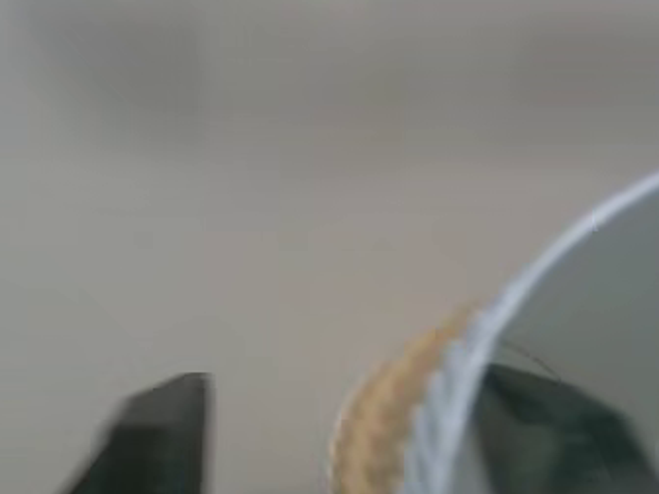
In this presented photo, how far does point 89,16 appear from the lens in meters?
0.15

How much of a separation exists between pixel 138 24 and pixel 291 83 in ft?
0.11

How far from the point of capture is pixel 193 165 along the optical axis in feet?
0.50

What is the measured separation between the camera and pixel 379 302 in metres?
0.15

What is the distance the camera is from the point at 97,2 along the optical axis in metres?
0.15

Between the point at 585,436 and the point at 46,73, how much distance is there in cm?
12.2

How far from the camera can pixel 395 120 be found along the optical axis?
0.541ft

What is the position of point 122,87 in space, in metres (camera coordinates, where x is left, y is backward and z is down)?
(0.041, -0.153, -0.031)

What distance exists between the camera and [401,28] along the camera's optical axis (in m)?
0.17

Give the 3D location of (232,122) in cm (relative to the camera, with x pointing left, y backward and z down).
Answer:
(2.0, -15.7, -2.5)

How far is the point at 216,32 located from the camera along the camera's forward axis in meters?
0.16

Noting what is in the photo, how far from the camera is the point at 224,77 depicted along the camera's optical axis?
0.16m

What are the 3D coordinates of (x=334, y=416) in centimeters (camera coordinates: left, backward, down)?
(-0.1, -13.9, 3.1)

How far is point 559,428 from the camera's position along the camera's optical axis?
74 mm
